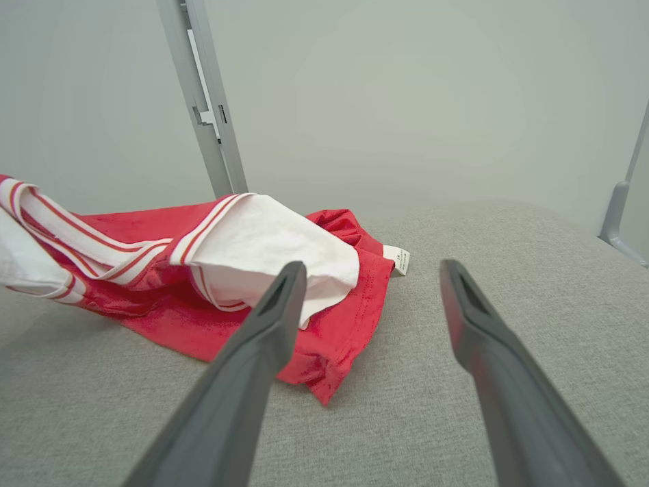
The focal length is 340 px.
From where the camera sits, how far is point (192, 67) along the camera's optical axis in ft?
2.22

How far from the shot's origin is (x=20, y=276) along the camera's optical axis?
0.27 m

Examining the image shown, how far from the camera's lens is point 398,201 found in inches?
31.57

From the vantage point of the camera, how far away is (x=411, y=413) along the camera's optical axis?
0.697 ft

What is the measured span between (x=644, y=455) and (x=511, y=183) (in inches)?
28.68

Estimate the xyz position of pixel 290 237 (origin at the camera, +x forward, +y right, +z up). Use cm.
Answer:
(27.7, -2.6, 0.5)

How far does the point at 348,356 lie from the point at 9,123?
2.874 ft

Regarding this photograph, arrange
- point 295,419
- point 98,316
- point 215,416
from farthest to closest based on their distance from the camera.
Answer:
point 98,316 → point 295,419 → point 215,416

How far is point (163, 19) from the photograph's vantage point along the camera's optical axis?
2.097ft

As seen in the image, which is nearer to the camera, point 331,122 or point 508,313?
point 508,313

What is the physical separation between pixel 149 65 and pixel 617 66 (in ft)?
3.20

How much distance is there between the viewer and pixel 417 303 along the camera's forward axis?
296 millimetres

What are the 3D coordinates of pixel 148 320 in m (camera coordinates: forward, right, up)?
(0.316, -0.154, -0.069)

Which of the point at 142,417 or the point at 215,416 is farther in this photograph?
the point at 142,417

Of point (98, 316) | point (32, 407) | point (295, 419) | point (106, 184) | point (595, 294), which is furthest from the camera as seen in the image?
point (106, 184)

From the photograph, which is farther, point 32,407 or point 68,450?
point 32,407

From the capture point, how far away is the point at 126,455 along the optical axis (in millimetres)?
218

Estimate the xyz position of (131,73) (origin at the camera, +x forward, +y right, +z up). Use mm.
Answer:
(681, -370, 327)

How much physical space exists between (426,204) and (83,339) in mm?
697

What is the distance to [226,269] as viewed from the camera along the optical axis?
262mm

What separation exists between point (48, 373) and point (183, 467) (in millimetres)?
306

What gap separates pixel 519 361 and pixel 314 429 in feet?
0.59

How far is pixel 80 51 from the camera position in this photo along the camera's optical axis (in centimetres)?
66.2
